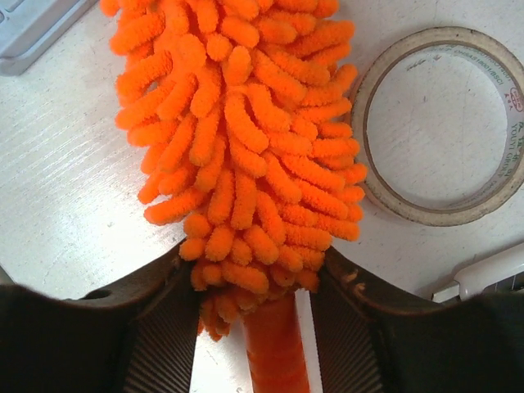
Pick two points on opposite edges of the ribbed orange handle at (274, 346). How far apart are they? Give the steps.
True size: about 2.3 cm
Edge pixels: (246, 351), (301, 342)
Apparent size = sqrt((301 - 246)^2 + (351 - 342)^2) = 56 px
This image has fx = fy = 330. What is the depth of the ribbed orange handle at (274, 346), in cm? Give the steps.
Distance from the camera = focal length * true size / apparent size = 330 * 2.3 / 56 = 13.6 cm
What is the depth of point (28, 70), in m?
0.141
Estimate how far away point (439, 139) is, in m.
0.158
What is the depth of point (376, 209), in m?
0.158
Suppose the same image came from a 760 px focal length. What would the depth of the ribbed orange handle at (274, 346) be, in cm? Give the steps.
Distance from the camera = focal length * true size / apparent size = 760 * 2.3 / 56 = 31.2 cm
